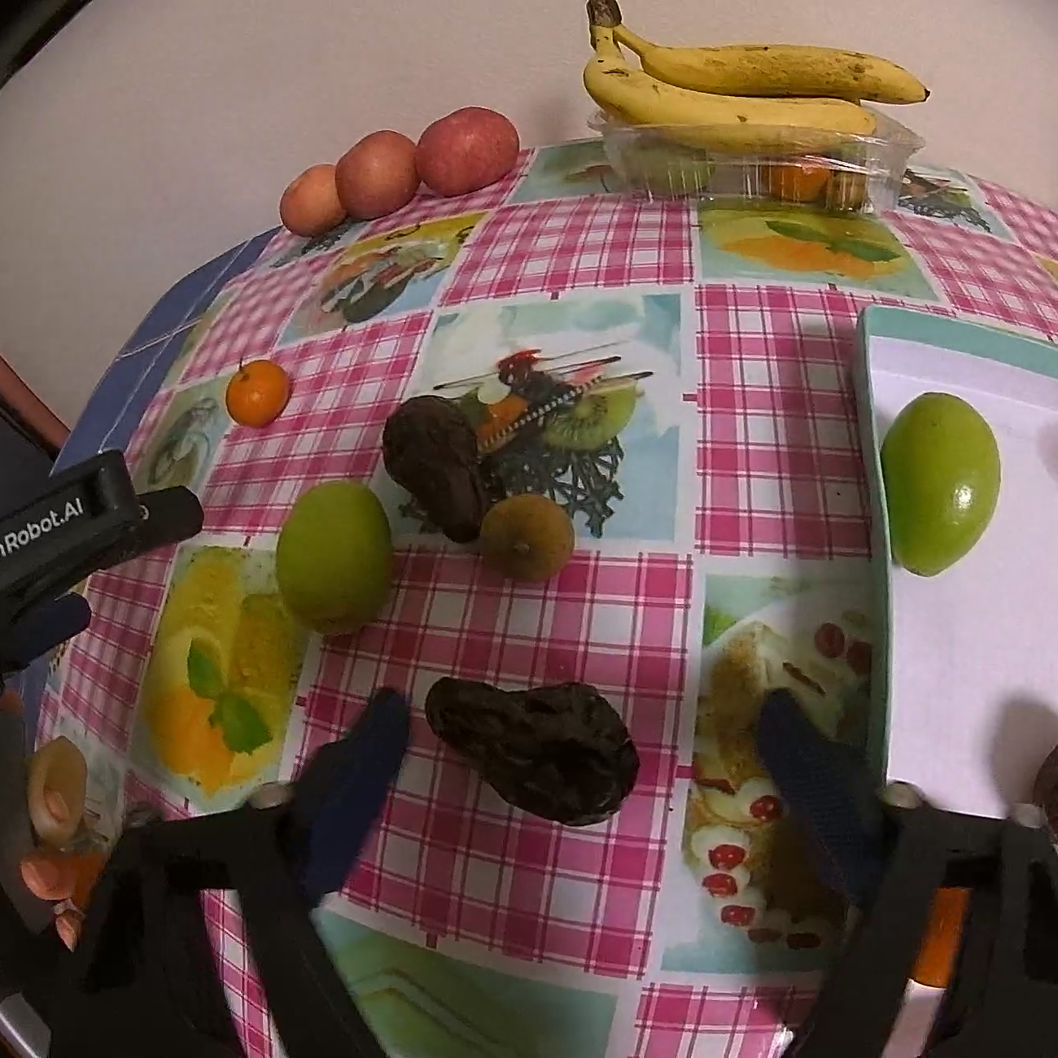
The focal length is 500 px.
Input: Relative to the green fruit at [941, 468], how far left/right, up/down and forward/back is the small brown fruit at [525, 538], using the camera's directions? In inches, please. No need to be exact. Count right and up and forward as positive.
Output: (-4, -1, 1)
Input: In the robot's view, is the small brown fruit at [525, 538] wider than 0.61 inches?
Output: yes
